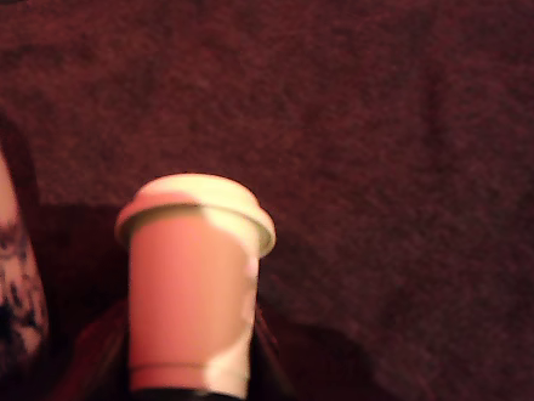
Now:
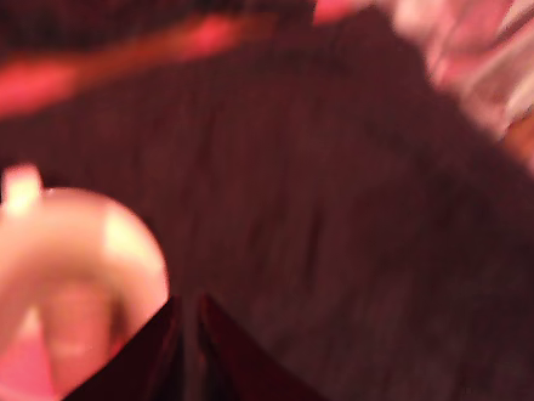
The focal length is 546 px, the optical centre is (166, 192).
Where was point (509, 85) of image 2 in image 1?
out of view
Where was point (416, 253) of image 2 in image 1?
out of view
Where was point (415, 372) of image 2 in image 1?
out of view
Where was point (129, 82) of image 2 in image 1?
out of view
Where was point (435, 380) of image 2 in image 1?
out of view
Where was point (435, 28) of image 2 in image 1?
out of view
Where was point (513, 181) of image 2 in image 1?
out of view
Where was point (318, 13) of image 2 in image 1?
out of view
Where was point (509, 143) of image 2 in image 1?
out of view
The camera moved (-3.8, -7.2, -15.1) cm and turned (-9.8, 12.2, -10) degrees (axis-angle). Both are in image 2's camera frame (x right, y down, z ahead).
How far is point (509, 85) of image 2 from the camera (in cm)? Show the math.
In image 1: out of view, so can't triangulate
Depth ≈ 51.1 cm
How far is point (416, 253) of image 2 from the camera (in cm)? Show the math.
In image 1: out of view, so can't triangulate
Depth ≈ 33.6 cm
